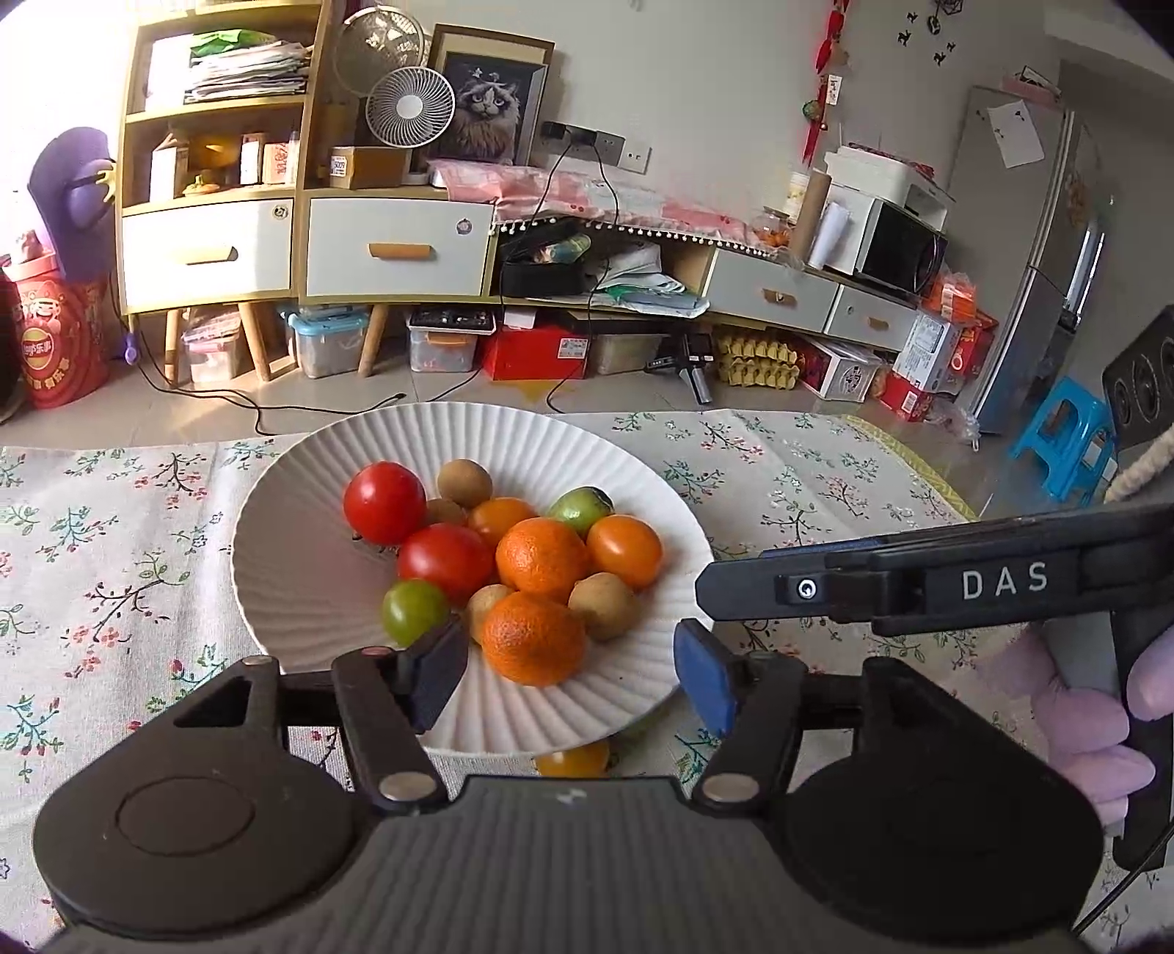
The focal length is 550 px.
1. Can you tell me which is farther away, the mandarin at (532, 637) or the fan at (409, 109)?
fan
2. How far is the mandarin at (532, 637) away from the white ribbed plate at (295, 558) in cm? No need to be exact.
11
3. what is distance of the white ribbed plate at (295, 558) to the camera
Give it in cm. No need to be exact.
21
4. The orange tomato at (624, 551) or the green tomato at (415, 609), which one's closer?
green tomato
